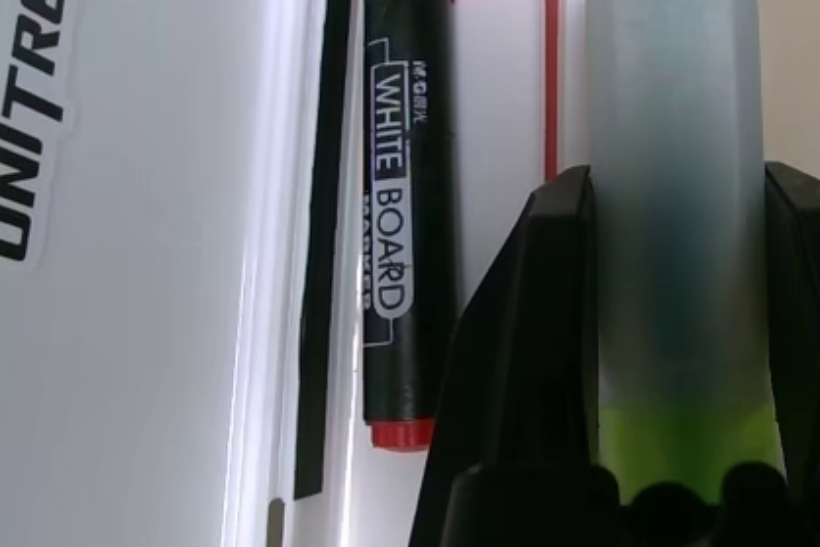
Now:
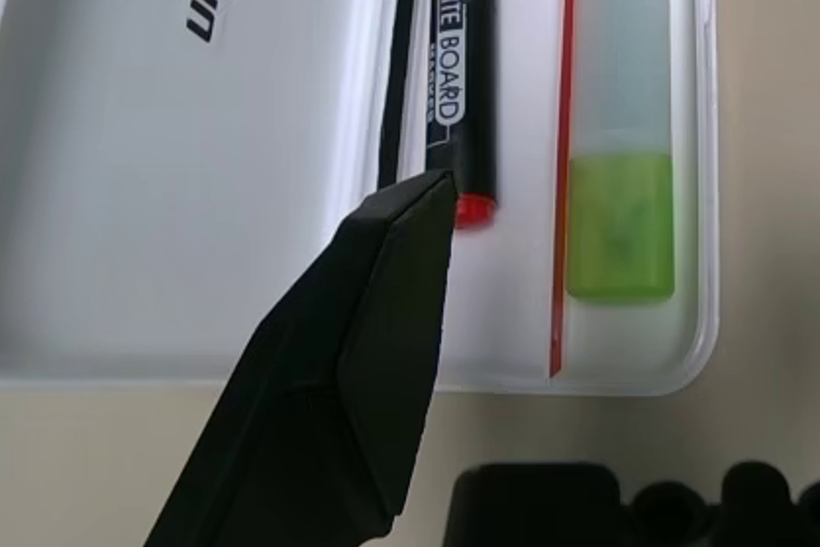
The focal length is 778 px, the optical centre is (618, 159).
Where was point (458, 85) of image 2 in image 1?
[402, 260]
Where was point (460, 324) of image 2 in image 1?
out of view
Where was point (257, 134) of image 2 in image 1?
[115, 369]
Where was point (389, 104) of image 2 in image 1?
[311, 276]
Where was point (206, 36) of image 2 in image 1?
[19, 253]
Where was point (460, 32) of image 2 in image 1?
[402, 182]
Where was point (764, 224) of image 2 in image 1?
hidden
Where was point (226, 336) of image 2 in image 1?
out of view
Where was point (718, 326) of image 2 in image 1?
out of view
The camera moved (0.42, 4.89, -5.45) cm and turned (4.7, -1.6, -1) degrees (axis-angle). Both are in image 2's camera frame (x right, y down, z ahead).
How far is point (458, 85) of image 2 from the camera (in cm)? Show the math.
Match in image 1: (402, 260)
Lens distortion: small
With the camera's turn undone = (402, 260) rotated by (-4.7, 1.6, 1) degrees = (420, 321)
Shift in y = 321 − 85 = 236 px
Pixels from centre = 321 − 159 = 162 px
Depth = (focal length × move down − pixels from centre × move ahead) / shift = (778 × 4.89 − 162 × (-5.45)) / 236 = (3804.42 − (-882.9)) / 236 = 4687.32 / 236 = 19.9 cm
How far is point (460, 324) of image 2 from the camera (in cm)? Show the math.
Match in image 1: out of view, so can't triangulate
Depth ≈ 19.3 cm
